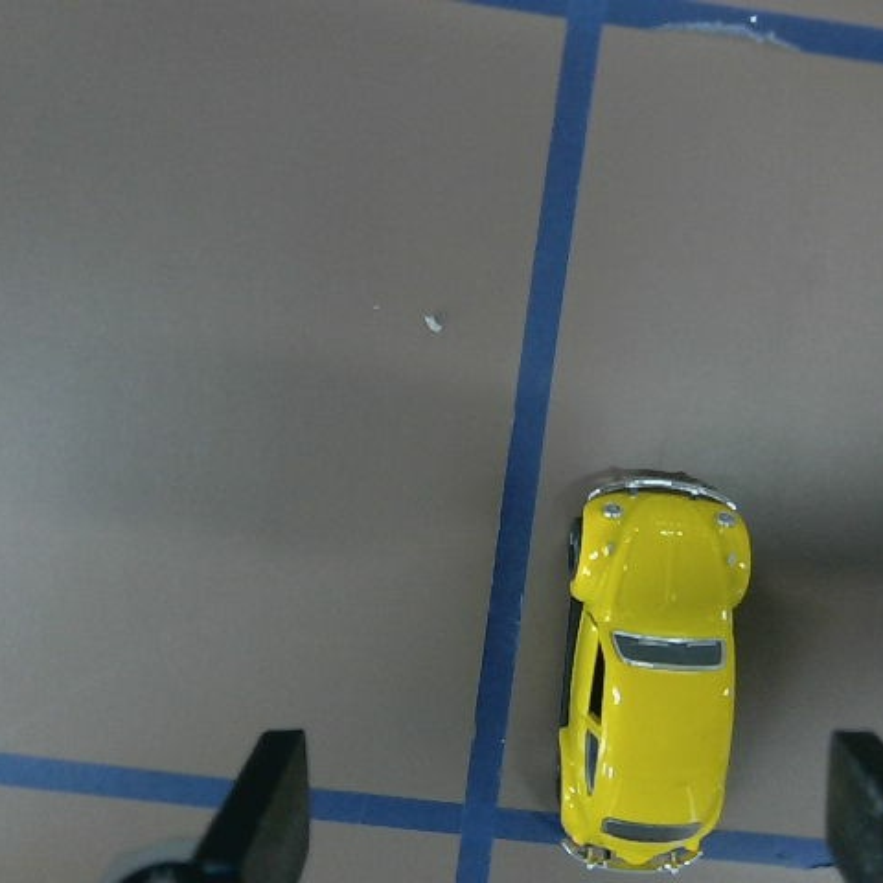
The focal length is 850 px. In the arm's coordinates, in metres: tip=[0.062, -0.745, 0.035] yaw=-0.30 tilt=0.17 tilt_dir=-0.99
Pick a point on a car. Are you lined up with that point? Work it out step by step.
Car: pixel (661, 560)
Where the gripper would land: (507, 601)
Error right in the picture ≈ 0.035 m
Error up in the picture ≈ 0.019 m
Picture right, in the arm's axes = (cos(yaw), sin(yaw)) = (cos(-0.30), sin(-0.30)) = (0.955, -0.296)
Picture up, in the arm's axes = (-sin(yaw), cos(yaw)) = (0.296, 0.955)
Move = error right × picture right + error up × picture up = 0.035 × (0.955, -0.296) + 0.019 × (0.296, 0.955) = (0.039, 0.008) m
Target = tip + move = (0.062, -0.745) + (0.039, 0.008) = (0.101, -0.737) m
Length of the move = √(0.039² + 0.008²) = 0.040 m
Lined up (within 0.02 m)? 0.040 ≥ 0.02, so no
